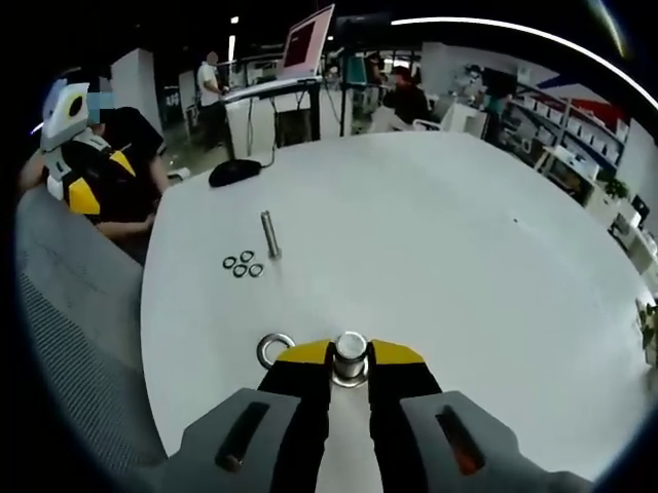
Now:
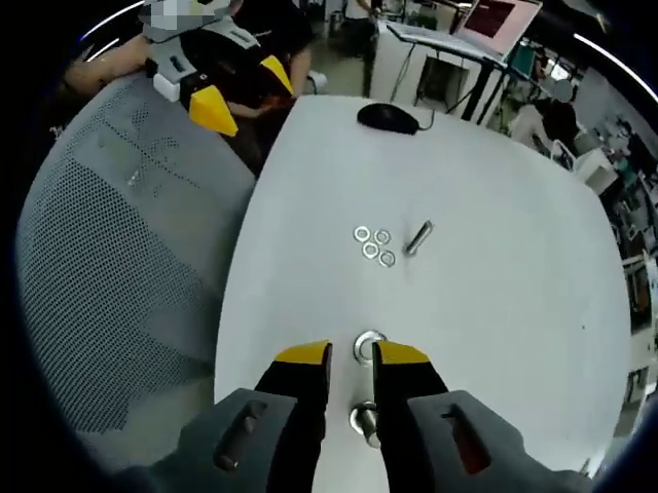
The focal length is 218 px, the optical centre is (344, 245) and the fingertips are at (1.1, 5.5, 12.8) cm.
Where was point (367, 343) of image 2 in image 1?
[272, 347]
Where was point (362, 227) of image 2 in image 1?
[228, 256]
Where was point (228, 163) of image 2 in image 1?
[121, 262]
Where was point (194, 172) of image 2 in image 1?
[98, 277]
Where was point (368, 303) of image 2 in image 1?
[253, 313]
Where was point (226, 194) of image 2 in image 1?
[124, 289]
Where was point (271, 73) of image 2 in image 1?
[119, 165]
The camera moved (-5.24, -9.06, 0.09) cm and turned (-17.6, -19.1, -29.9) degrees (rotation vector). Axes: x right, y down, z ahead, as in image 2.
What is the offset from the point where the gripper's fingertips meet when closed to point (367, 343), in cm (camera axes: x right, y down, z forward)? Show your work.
Match in image 1: (272, 347)
Lens distortion: large, but it mostly cancels out here
With the camera's turn undone = (272, 347) rotated by (17.6, 19.1, 29.9) degrees = (327, 247)
Parallax in y = 247 - 343 = -96 px
Pixels from centre = 247 - 245 = 2 px
Depth = (focal length × move down - pixels from centre × move ahead) / parallax = (218 × (-9.06) - 2 × 0.09) / (-96) = (-1975.08 - 0.18) / (-96) = -1975.26 / (-96) = 20.6 cm
Right of the camera ≈ 2.4 cm
Down from the camera ≈ 10.0 cm
From the fingertips = (right, down, depth) - fingertips = (2.4, 10.0, 20.6) - (1.1, 5.5, 12.8) = (1.3, 4.5, 7.8) cm
Would closing now pinch that exact spot? no
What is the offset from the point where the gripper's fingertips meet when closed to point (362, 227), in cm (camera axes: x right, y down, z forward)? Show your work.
Match in image 1: (228, 256)
Lens distortion: small
With the camera's turn undone = (228, 256) rotated by (17.6, 19.1, 29.9) degrees = (329, 153)
Parallax in y = 153 - 227 = -74 px
Pixels from centre = 153 - 245 = -92 px
Depth = (focal length × move down - pixels from centre × move ahead) / parallax = (218 × (-9.06) - (-92) × 0.09) / (-74) = (-1975.08 - (-8.28)) / (-74) = -1966.8 / (-74) = 26.6 cm
Right of the camera = (x - centre x) × depth / focal length = (362 - 344) × 26.6 / 218 = 2.2 cm
Down from the camera = (y - centre y) × depth / focal length = (227 - 245) × 26.6 / 218 = -2.2 cm
From the fingertips = (right, down, depth) - fingertips = (2.2, -2.2, 26.6) - (1.1, 5.5, 12.8) = (1.1, -7.7, 13.8) cm
Would closing now pinch that exact spot? no
